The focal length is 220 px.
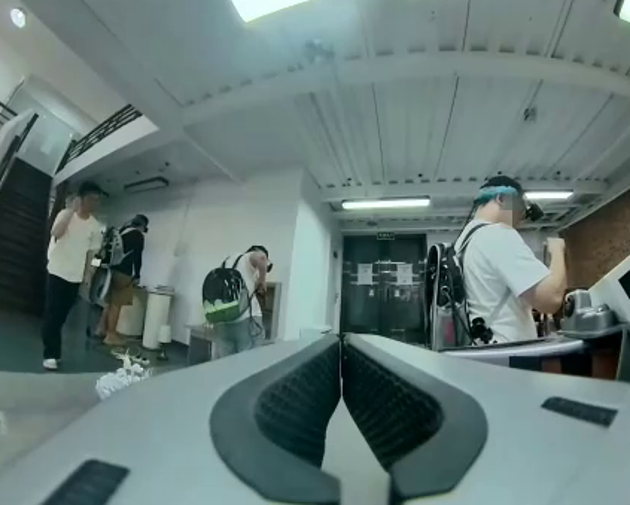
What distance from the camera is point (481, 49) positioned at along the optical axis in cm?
105.8

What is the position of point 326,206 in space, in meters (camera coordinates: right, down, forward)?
(0.212, -0.848, 4.057)

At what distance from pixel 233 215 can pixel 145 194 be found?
268.8cm

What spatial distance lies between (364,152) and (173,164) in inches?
119.96

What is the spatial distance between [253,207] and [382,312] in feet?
11.69

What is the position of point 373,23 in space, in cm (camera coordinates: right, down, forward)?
(37.4, -162.6, 108.5)

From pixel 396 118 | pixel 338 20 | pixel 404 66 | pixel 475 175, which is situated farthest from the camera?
pixel 475 175

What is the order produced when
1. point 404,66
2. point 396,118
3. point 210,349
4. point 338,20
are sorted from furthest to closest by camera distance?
1. point 210,349
2. point 396,118
3. point 404,66
4. point 338,20

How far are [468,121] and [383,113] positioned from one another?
95.3 cm

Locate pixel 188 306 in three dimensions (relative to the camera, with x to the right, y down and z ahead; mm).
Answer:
(-1847, 806, 3115)

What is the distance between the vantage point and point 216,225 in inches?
127.60

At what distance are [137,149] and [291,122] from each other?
213.7 centimetres

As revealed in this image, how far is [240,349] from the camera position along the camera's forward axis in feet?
6.03

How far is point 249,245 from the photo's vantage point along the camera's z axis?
2.94 meters

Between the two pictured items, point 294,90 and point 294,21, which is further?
point 294,90

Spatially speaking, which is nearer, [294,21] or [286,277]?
[294,21]

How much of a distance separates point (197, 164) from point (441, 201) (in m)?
4.30

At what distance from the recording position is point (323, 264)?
3887 mm

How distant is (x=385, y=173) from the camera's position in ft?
10.05

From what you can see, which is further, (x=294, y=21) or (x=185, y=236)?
(x=185, y=236)

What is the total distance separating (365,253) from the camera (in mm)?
5220

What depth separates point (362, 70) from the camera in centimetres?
140.5

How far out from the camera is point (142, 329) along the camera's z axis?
2.91 metres
